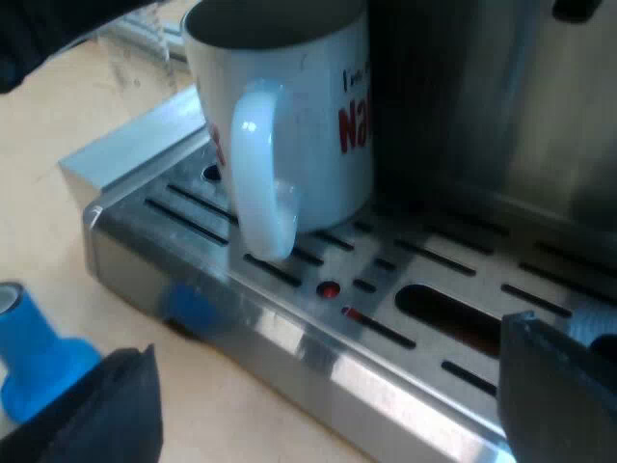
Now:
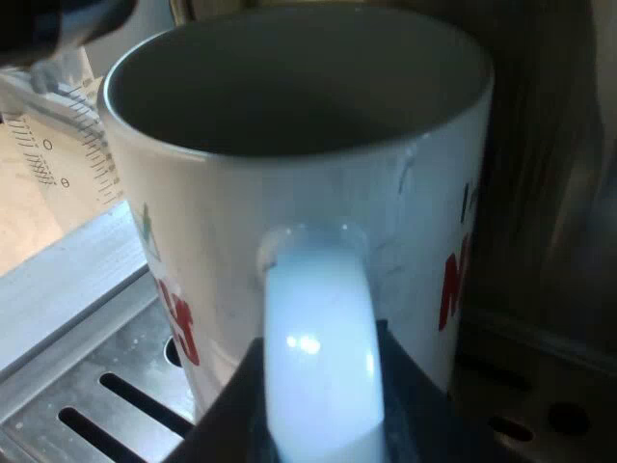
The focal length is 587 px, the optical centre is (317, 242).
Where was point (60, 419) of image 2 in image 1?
[144, 203]
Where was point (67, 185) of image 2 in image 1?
[139, 85]
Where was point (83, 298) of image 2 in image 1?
[153, 151]
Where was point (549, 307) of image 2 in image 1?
[418, 150]
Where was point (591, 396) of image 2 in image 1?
[433, 198]
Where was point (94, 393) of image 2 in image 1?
[162, 193]
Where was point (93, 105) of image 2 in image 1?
[157, 29]
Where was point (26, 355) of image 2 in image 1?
[121, 178]
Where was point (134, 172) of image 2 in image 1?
[190, 51]
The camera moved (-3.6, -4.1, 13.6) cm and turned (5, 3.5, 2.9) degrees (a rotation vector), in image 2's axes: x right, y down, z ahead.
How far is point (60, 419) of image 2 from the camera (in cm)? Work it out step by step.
Same point in image 1: (144, 203)
Lens distortion: small
Without the rotation = (144, 203) rotated by (-5, -3.5, -2.9) degrees = (104, 264)
Parallax in y = 264 - 419 = -155 px
Pixels from centre = 264 - 242 = 22 px
Depth = (focal length * move down - pixels from centre * move ahead) / parallax = (587 * (-4.1) - 22 * 13.6) / (-155) = (-2406.7 - 299.2) / (-155) = -2705.9 / (-155) = 17.5 cm
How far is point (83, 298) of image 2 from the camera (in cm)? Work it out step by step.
Same point in image 1: (153, 151)
Lens distortion: small
Without the rotation = (153, 151) rotated by (-5, -3.5, -2.9) degrees = (112, 211)
Parallax in y = 211 - 298 = -87 px
Pixels from centre = 211 - 242 = -31 px
Depth = (focal length * move down - pixels from centre * move ahead) / parallax = (587 * (-4.1) - (-31) * 13.6) / (-87) = (-2406.7 - (-421.6)) / (-87) = -1985.1 / (-87) = 22.8 cm
